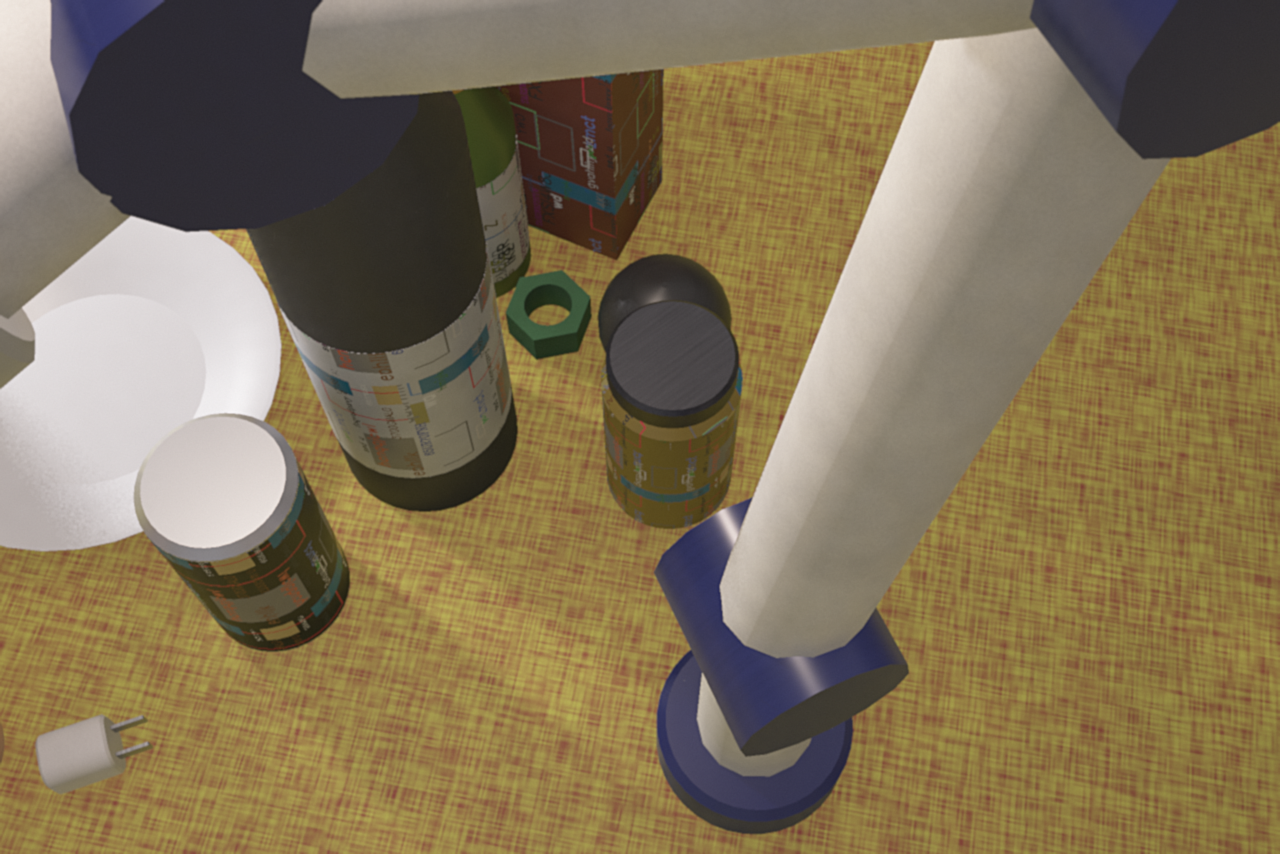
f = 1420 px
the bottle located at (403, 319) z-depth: 54.2 centimeters.
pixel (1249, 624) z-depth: 66.9 centimeters.
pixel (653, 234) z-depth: 77.1 centimeters.
